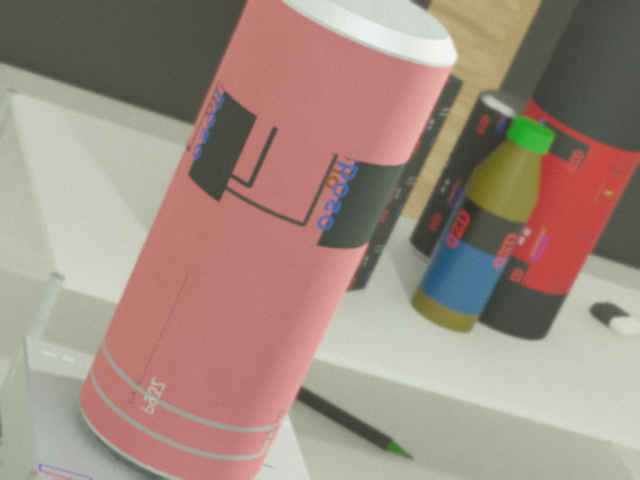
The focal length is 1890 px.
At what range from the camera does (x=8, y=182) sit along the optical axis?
314.0cm

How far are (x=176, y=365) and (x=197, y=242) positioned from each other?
3.3cm

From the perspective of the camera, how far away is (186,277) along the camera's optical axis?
47.3cm

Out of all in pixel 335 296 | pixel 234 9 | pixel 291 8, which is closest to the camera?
pixel 291 8

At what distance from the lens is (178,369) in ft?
1.568

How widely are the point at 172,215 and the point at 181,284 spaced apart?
0.018m

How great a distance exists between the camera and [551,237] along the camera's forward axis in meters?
1.320

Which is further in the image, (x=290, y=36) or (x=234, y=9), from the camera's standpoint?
(x=234, y=9)

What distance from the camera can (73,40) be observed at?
3.686 metres

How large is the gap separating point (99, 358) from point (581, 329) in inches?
37.99

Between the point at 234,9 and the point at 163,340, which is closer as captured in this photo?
the point at 163,340

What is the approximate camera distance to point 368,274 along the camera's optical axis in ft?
4.262

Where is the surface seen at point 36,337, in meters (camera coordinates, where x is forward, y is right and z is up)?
(1.124, -0.169, -0.058)

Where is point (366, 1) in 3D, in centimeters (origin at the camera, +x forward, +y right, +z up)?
(46.8, 1.2, 5.9)

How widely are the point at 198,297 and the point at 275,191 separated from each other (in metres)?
0.035

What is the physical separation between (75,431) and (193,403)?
3.8 centimetres

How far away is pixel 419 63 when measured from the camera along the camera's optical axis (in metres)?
0.454

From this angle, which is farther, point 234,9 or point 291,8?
point 234,9

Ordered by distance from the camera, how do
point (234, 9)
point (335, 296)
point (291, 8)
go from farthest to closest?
point (234, 9), point (335, 296), point (291, 8)

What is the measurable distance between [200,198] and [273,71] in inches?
1.51

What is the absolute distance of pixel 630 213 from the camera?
4.162 m

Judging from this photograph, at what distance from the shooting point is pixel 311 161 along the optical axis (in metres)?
0.457

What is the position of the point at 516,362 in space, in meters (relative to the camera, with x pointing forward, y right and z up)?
(1.305, 0.136, -0.085)
